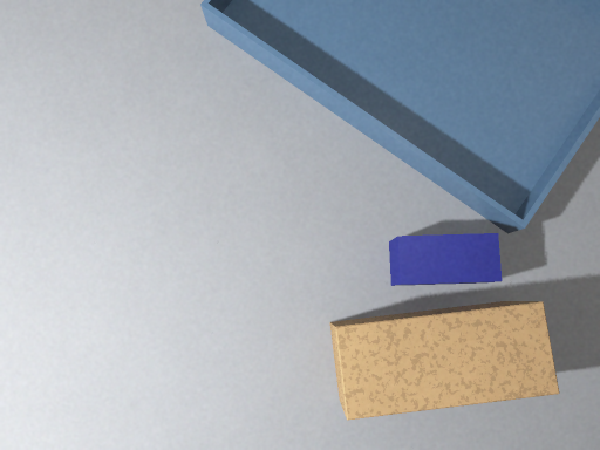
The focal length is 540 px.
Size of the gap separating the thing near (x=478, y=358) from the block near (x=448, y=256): 1.6 centimeters
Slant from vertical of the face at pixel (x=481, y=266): 90°
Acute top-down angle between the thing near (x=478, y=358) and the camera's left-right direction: 7°
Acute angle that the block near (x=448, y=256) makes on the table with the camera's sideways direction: 2°
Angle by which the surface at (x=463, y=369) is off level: 0°
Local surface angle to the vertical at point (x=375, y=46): 90°
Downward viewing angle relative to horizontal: 82°
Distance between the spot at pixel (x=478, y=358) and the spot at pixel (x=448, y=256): 7.5 centimeters
